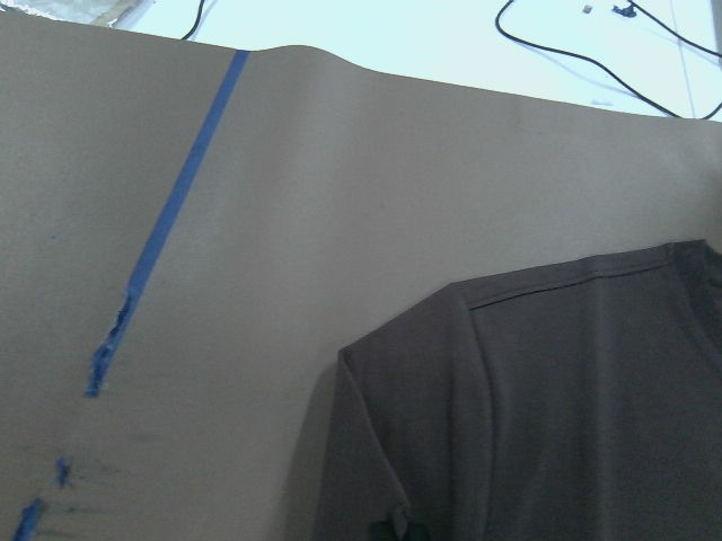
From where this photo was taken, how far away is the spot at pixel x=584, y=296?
0.293m
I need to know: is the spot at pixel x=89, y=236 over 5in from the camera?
yes
